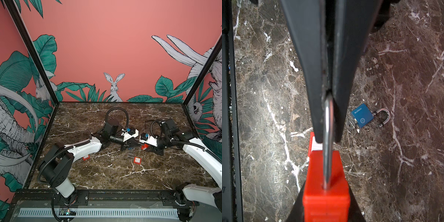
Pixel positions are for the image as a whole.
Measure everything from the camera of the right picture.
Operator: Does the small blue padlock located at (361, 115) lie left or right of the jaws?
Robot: right
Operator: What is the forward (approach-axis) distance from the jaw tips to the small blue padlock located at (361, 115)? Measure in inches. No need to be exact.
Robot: 7 in
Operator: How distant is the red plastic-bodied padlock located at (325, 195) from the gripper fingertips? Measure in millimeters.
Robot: 43 mm
